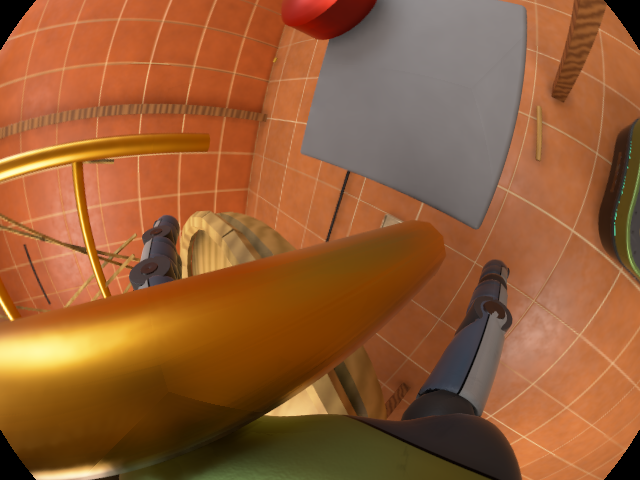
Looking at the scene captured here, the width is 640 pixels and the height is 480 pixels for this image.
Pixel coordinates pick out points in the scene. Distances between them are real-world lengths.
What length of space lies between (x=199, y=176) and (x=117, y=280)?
3.494ft

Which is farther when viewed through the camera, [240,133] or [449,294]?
[240,133]

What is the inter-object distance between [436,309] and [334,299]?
1005 mm

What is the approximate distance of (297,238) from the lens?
1431mm

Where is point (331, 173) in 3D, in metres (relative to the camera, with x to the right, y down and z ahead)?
(0.060, -0.350, 1.143)

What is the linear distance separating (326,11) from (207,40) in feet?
5.333

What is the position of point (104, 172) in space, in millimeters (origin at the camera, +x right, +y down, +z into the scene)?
(-1343, -421, 888)

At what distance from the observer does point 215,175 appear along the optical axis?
150.7 cm

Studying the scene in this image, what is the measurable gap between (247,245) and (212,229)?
1.47 inches

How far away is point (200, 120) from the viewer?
1.213 m

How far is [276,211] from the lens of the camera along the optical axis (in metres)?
1.547

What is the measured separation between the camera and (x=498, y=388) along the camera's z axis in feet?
2.071

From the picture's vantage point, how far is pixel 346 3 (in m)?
0.061

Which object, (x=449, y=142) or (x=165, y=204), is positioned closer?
(x=449, y=142)

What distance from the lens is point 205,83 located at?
3.569 feet

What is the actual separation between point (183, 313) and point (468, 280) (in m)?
0.948

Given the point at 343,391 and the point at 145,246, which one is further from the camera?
the point at 343,391

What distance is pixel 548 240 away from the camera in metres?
0.490

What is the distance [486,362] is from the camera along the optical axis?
0.155 feet

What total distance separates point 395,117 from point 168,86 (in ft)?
5.169

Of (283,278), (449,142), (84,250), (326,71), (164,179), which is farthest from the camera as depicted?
(164,179)

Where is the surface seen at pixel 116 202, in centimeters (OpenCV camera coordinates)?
(-134.3, -24.7, 103.2)

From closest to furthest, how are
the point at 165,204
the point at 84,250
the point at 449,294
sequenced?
the point at 84,250, the point at 449,294, the point at 165,204
